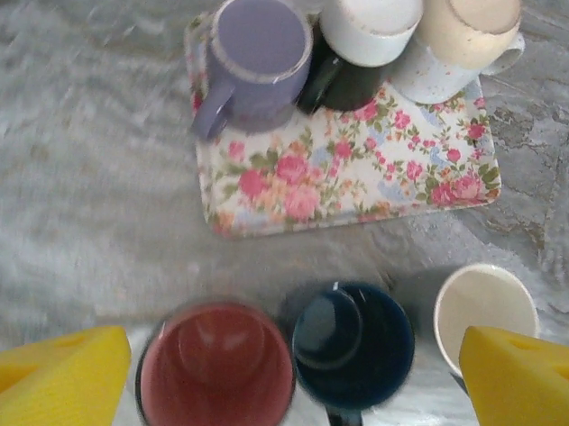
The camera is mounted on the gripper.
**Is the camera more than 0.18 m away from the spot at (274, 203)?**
Yes

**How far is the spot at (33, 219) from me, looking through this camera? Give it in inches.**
Approx. 11.7 in

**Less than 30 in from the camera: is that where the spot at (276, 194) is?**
Yes

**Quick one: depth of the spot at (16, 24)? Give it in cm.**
Approx. 32.0 cm

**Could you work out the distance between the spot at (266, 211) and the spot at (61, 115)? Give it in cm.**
Approx. 20.1 cm

